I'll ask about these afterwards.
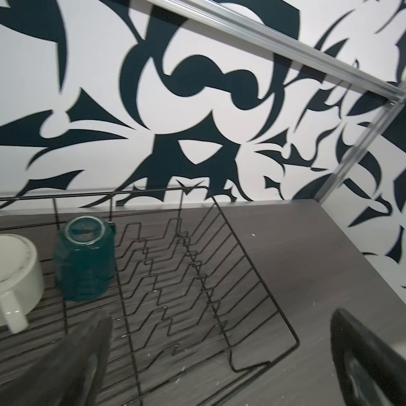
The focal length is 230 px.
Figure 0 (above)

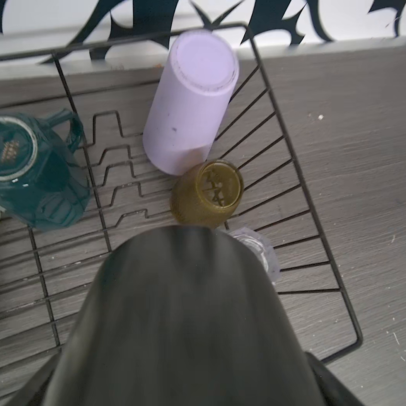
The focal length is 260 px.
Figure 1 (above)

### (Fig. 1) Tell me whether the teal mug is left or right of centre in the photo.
left

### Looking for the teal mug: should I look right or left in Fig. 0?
left

